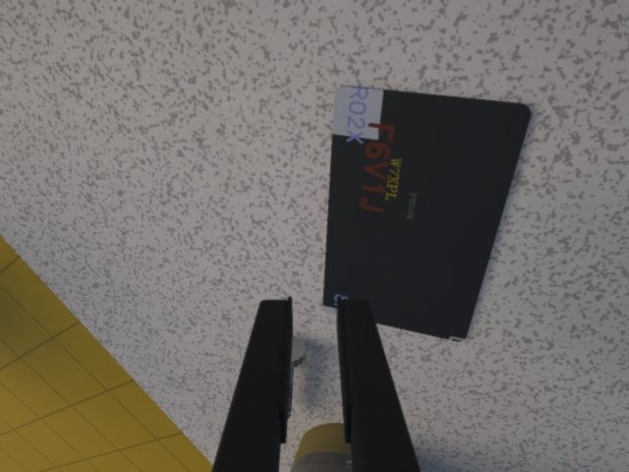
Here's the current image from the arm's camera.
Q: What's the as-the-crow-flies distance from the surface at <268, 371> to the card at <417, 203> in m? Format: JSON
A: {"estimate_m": 0.074}
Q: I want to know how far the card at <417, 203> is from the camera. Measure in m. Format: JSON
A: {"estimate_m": 0.138}
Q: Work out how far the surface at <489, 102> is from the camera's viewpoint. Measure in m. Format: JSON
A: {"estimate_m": 0.117}
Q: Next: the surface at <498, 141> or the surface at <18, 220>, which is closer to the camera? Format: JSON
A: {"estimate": "surface at <498, 141>"}
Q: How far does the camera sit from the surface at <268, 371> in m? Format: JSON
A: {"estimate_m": 0.090}
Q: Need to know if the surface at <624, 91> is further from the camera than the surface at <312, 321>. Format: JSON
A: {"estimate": false}
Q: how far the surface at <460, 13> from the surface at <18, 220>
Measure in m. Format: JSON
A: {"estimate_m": 0.200}
